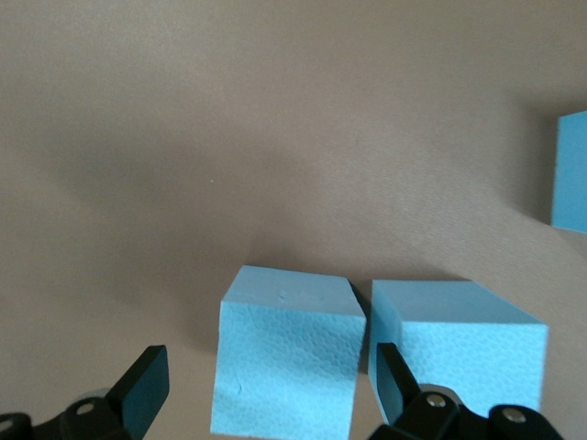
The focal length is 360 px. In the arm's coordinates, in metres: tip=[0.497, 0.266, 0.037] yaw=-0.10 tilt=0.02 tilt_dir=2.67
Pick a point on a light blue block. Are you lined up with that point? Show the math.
Light blue block: pixel (292, 325)
Where the gripper would land: (272, 350)
Offset right in the image ≈ 0.010 m
Offset up in the image ≈ 0.020 m
Image right, in the arm's axes = (cos(yaw), sin(yaw)) = (cos(-0.10), sin(-0.10)) = (0.995, -0.100)
Image up, in the arm's axes = (-sin(yaw), cos(yaw)) = (0.100, 0.995)
Move = offset right * image right + offset up * image up = 0.010 * (0.995, -0.100) + 0.020 * (0.100, 0.995) = (0.012, 0.019) m
Goal = tip + move = (0.497, 0.266) + (0.012, 0.019) = (0.509, 0.285) m
Distance to move = sqrt(0.012^2 + 0.019^2) = 0.022 m
Lined up (within 0.02 m)? 0.022 >= 0.02, so no
